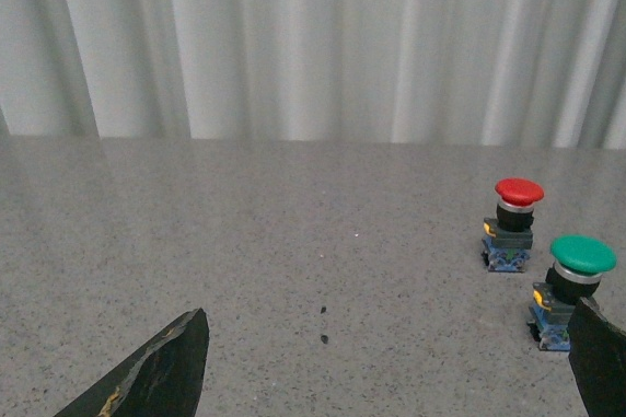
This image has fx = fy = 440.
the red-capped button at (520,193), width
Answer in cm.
3.6 centimetres

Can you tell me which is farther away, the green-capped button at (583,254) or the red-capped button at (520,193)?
The red-capped button

